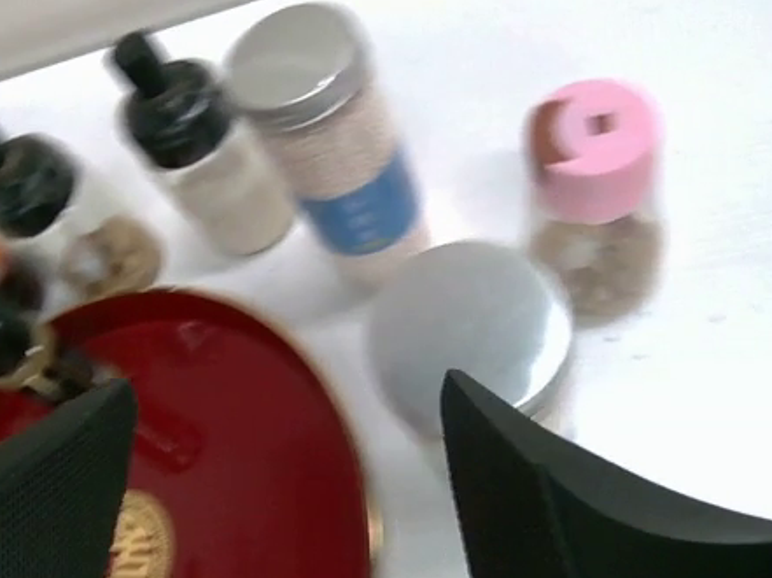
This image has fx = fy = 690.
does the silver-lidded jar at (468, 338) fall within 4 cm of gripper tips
no

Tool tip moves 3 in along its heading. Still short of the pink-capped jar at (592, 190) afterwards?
yes

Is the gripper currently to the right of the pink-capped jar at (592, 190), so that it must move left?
no

